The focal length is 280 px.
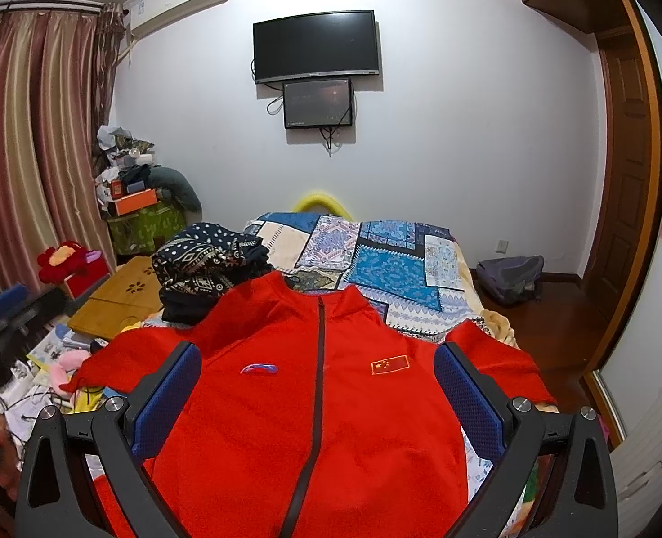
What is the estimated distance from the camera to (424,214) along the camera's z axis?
1.619 m

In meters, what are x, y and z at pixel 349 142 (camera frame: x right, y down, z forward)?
(0.112, -0.725, 1.479)

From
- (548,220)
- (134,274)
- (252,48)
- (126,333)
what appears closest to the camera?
(126,333)

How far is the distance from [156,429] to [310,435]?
0.875 ft

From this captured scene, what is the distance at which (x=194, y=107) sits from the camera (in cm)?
144.0

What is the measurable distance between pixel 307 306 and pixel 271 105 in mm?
1392

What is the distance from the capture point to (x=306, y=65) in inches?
48.11

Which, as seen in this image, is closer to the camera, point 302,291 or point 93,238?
point 302,291

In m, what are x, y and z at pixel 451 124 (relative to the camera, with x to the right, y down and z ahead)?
(0.707, -0.827, 1.340)

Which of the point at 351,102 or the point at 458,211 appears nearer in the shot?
the point at 351,102

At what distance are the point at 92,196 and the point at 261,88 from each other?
1.313 m

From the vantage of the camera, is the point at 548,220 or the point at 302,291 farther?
the point at 548,220

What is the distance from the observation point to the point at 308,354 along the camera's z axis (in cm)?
45.1

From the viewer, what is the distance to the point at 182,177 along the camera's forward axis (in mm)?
1555

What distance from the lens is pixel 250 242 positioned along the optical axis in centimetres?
56.6

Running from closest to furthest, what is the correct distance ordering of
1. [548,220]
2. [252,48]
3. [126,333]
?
[126,333] → [252,48] → [548,220]

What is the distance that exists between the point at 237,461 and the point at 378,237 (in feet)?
2.565

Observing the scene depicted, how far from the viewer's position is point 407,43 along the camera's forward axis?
114.1 cm

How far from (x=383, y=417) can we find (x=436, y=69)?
1.678 metres

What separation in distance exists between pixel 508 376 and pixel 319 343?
33.7 cm

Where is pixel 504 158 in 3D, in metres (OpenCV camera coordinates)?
(1.080, -0.674, 1.363)

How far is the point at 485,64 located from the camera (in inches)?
43.72

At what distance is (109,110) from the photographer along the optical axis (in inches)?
53.73
